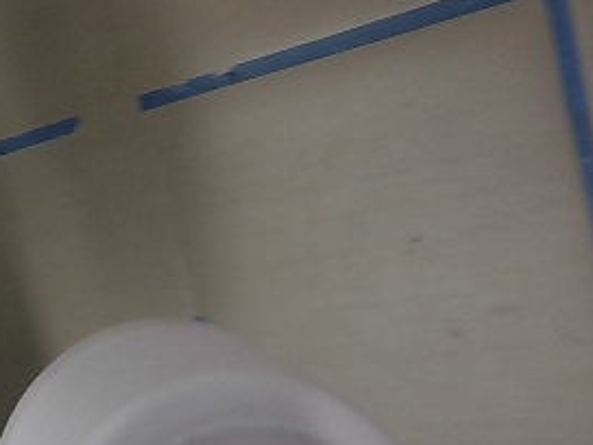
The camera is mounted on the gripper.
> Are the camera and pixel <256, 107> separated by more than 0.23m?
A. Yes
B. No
A.
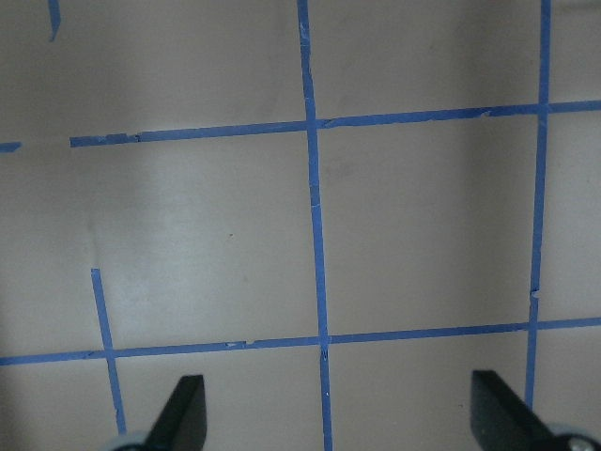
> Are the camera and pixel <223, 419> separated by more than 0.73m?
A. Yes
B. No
B.
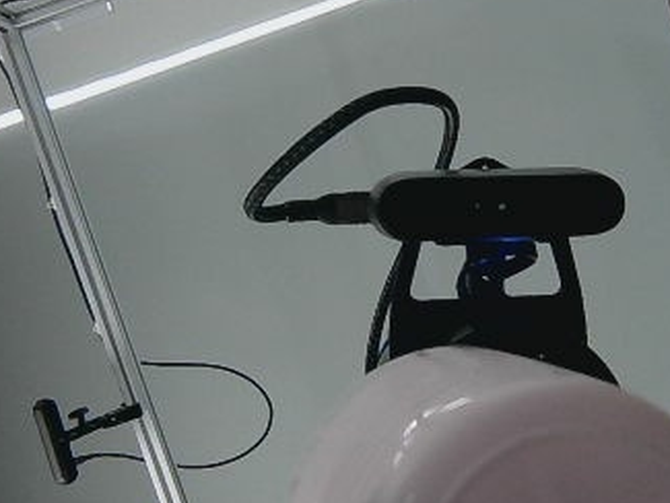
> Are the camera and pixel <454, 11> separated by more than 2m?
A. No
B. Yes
B.
